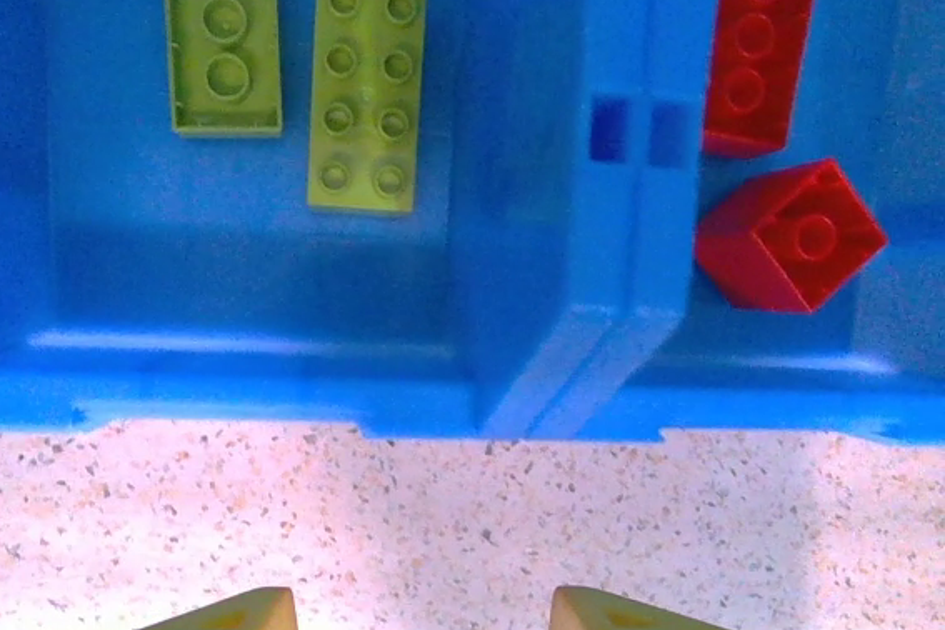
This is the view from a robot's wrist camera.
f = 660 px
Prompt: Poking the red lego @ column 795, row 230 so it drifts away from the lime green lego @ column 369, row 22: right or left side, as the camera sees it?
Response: Left.

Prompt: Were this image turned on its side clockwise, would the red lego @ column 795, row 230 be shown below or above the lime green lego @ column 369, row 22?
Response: Below.

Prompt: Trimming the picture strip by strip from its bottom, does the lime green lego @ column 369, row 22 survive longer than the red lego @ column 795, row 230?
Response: Yes.

